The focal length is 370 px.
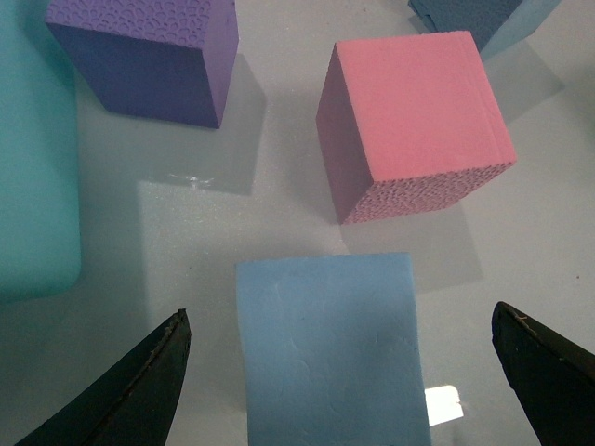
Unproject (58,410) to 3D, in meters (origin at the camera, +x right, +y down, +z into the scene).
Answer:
(-0.103, 0.079, 0.159)

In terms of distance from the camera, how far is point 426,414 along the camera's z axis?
11.1cm

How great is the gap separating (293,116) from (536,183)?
146 mm

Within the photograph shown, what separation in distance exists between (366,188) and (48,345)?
156mm

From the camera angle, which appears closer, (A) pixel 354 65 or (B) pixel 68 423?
(B) pixel 68 423

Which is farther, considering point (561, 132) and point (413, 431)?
point (561, 132)

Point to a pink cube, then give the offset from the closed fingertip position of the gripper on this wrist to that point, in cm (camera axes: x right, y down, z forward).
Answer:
[409, 130], offset (3.3, -5.8, 3.8)

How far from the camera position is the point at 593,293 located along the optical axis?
199 mm

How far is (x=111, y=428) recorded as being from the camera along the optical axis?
0.065 meters

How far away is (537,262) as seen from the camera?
201 millimetres

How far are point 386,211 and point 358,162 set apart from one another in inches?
1.72

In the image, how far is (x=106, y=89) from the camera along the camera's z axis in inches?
6.77

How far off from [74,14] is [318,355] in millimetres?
150

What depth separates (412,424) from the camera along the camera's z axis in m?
0.111

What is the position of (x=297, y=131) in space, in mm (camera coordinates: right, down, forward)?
(0, -54, 207)

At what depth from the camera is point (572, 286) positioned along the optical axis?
19.9 centimetres

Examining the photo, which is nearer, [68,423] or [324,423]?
[68,423]

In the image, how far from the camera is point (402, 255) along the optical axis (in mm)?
124
